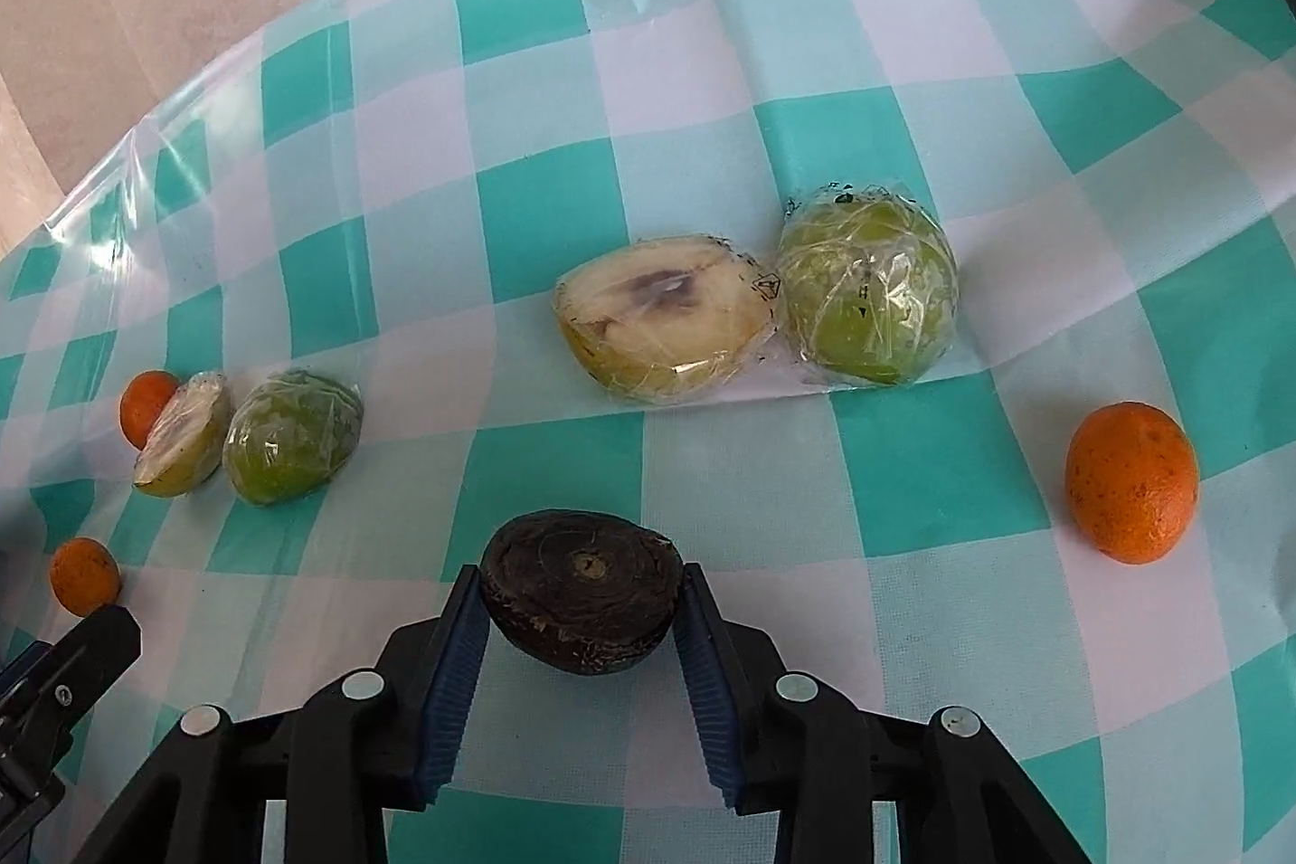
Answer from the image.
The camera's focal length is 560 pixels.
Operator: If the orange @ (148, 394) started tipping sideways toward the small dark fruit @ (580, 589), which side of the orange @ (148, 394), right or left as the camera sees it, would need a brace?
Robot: Right
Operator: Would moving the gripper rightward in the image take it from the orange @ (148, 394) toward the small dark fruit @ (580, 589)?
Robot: Yes
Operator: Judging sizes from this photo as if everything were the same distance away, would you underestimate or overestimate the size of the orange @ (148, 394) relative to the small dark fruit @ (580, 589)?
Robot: Underestimate
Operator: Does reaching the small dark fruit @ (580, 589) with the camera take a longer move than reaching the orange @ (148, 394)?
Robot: No
